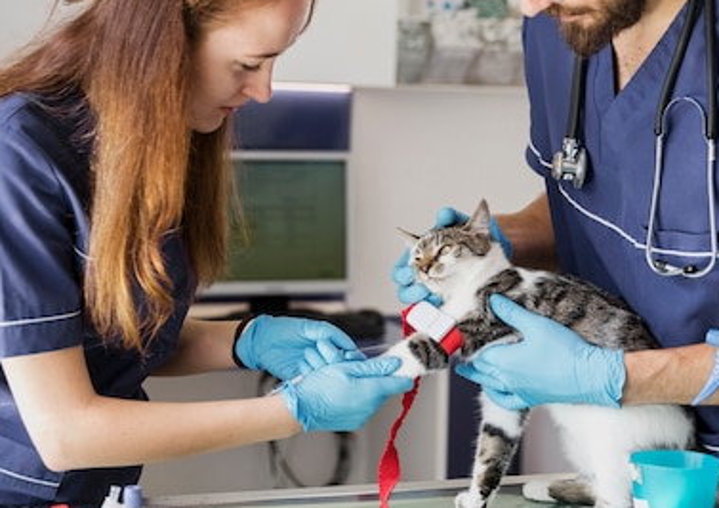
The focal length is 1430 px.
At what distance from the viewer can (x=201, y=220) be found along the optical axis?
1.83 meters

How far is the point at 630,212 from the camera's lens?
181 centimetres

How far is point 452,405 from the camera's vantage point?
11.8ft

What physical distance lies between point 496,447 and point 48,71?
687 millimetres

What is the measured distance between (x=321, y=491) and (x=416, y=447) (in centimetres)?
166

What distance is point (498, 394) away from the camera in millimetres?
1738

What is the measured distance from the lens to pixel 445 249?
1888 mm

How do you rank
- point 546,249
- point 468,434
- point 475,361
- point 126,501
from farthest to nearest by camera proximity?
point 468,434 > point 546,249 > point 475,361 > point 126,501

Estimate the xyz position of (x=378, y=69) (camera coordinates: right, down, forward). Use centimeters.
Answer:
(4, -43, 331)

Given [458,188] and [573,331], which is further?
[458,188]

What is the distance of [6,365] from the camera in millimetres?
1544

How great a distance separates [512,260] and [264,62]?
54 centimetres

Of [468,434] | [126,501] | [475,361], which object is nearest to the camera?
[126,501]

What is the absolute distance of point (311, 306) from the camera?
3606mm

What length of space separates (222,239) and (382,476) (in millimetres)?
390

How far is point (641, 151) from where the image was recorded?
1800mm

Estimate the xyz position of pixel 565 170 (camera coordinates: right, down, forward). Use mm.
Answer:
(274, -110, 1895)

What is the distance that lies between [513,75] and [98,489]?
213 cm

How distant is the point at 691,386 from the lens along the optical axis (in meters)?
1.61

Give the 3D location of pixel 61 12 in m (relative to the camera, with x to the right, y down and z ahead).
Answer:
(-0.62, -0.51, 3.00)

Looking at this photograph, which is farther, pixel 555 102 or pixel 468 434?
pixel 468 434

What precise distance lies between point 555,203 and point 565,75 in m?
0.18

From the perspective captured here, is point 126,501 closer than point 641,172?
Yes
